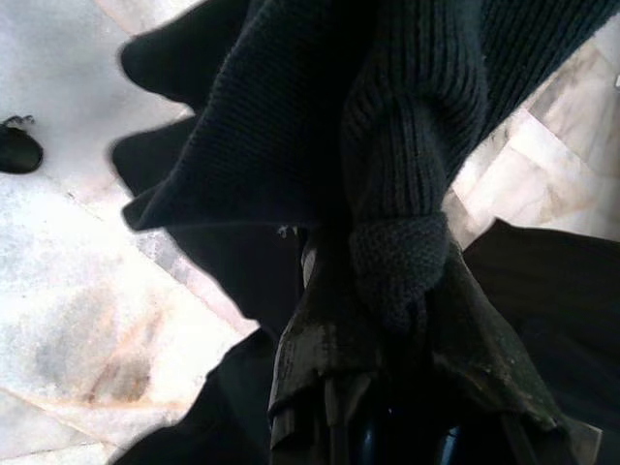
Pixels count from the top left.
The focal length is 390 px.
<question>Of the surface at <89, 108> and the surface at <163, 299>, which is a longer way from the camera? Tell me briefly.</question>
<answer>The surface at <163, 299> is the more distant one.</answer>
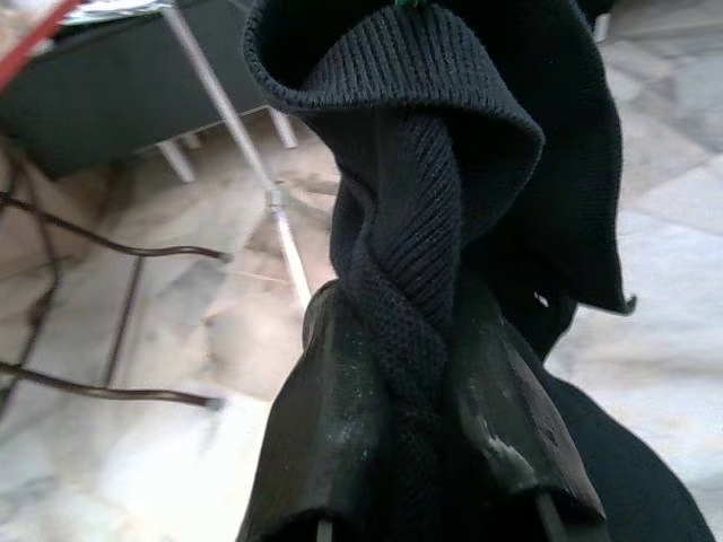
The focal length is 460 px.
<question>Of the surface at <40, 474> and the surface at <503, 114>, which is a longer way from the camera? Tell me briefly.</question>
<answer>The surface at <40, 474> is the more distant one.</answer>
